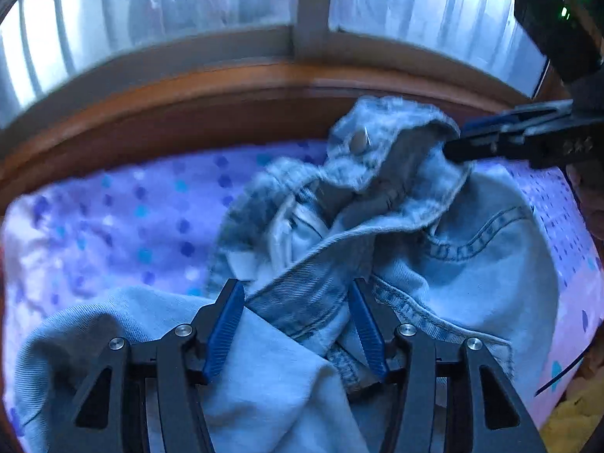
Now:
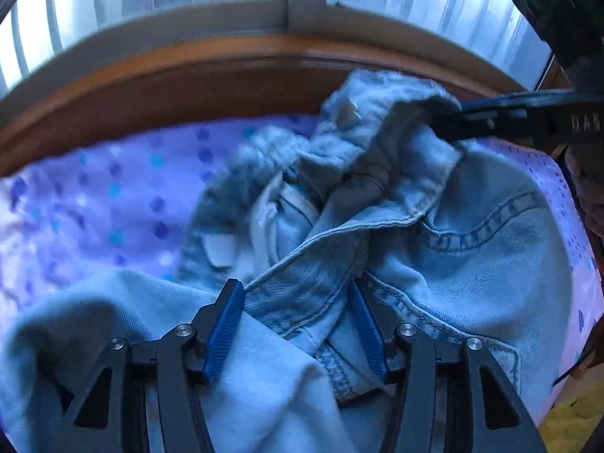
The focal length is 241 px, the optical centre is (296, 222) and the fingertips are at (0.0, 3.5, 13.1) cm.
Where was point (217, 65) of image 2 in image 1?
[229, 96]
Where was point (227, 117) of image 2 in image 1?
[242, 144]
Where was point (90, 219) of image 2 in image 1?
[117, 238]
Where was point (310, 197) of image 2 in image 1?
[320, 214]
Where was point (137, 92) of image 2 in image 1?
[157, 121]
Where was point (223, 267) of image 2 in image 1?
[245, 280]
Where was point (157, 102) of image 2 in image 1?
[177, 130]
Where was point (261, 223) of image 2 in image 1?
[277, 238]
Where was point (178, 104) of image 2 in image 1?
[196, 133]
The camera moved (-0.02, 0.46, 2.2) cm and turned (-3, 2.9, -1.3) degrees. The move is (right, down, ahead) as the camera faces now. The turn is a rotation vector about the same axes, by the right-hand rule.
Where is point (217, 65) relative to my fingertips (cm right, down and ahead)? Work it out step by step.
Match in image 1: (229, 96)
Lens distortion: too large to triangulate
Depth ≈ 16.0 cm
Right of the camera ≈ -6.5 cm
Down from the camera ≈ -13.0 cm
Offset = (right, down, depth) - fingertips = (-6.5, -13.0, 16.0) - (0.0, 3.5, 13.1) = (-6.5, -16.5, 2.9) cm
Between the fingers? no
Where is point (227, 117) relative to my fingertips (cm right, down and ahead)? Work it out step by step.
Match in image 1: (242, 144)
Lens distortion: too large to triangulate
Depth ≈ 19.9 cm
Right of the camera ≈ -6.2 cm
Down from the camera ≈ -9.6 cm
Offset = (right, down, depth) - fingertips = (-6.2, -9.6, 19.9) - (0.0, 3.5, 13.1) = (-6.2, -13.1, 6.8) cm
Between the fingers? no
